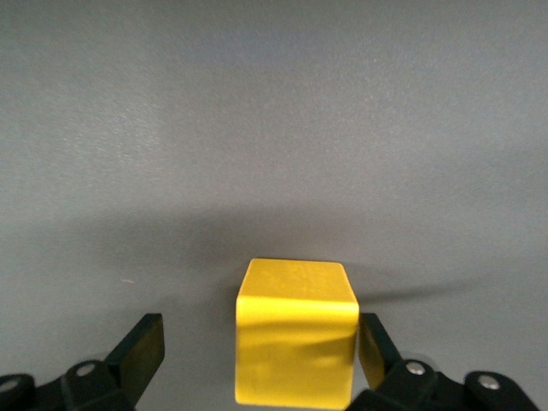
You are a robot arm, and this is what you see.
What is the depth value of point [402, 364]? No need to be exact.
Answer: 11 centimeters or so.
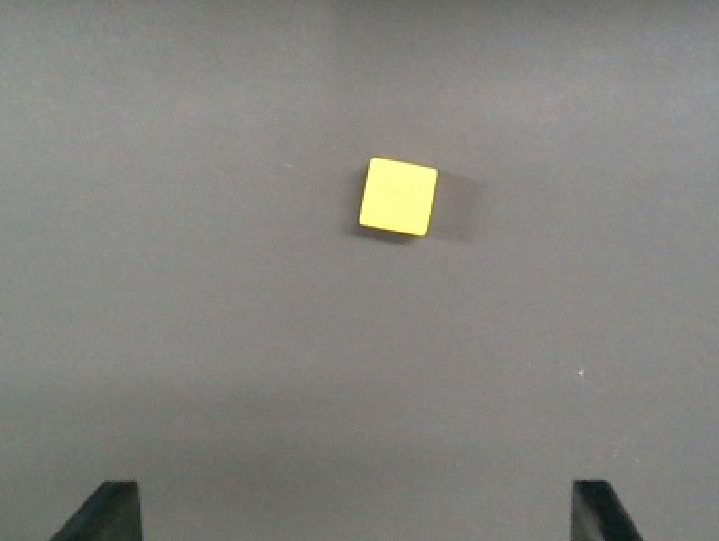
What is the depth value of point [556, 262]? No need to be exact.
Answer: 58 centimeters or so.
